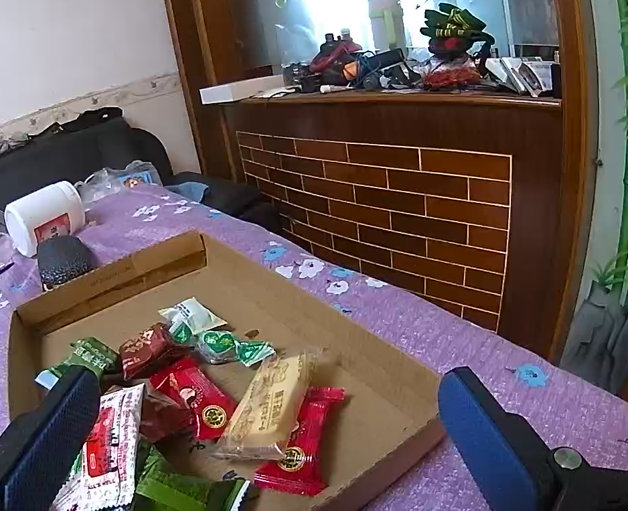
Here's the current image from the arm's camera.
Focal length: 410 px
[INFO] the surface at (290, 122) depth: 110.7 cm
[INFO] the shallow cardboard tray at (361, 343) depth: 24.3 cm
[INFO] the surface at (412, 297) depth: 30.8 cm
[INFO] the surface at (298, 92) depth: 108.4 cm
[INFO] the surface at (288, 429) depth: 18.9 cm
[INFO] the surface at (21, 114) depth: 132.0 cm
